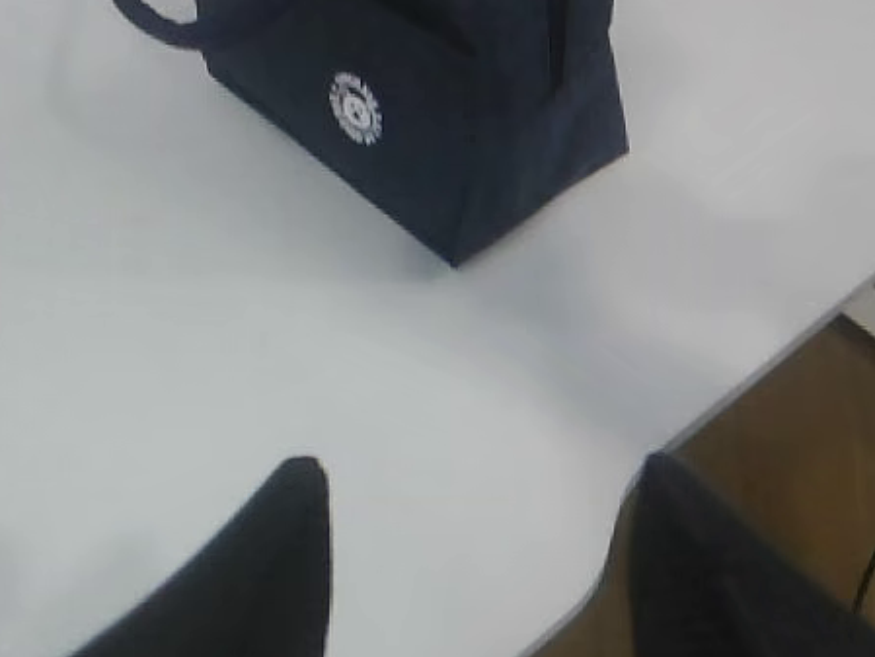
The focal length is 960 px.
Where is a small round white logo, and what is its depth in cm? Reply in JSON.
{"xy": [355, 108], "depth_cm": 44.0}
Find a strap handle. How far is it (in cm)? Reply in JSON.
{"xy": [217, 30], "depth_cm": 38.8}
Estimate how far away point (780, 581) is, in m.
0.089
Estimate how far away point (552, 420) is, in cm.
41.1
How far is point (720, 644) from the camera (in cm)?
8.6
